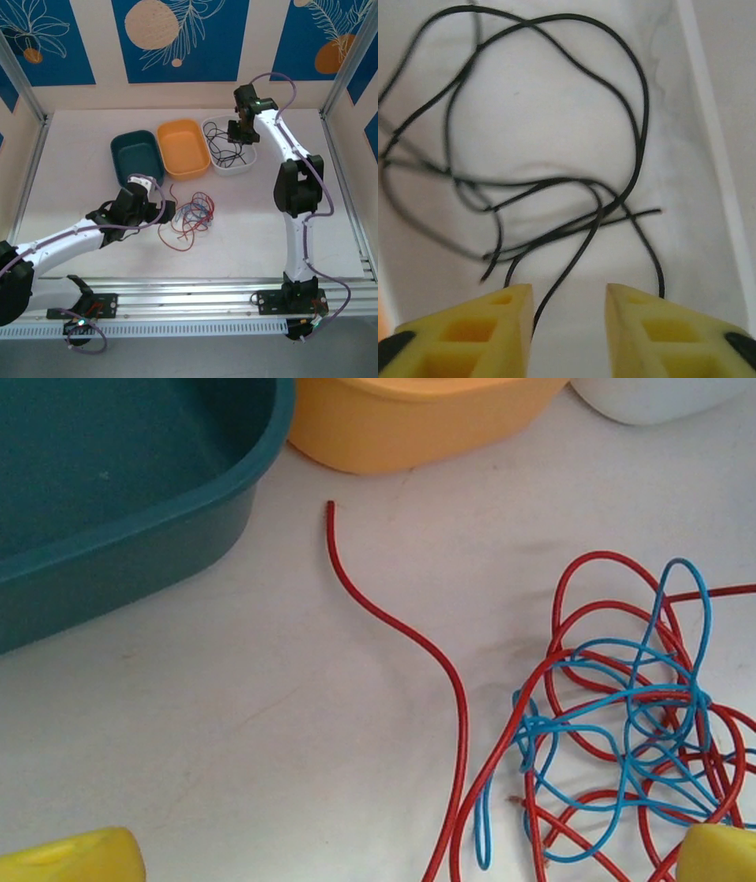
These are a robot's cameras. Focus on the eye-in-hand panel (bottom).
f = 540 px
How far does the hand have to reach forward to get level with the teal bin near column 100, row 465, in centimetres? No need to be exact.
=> about 14 centimetres
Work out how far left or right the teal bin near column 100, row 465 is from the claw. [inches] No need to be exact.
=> 4 inches left
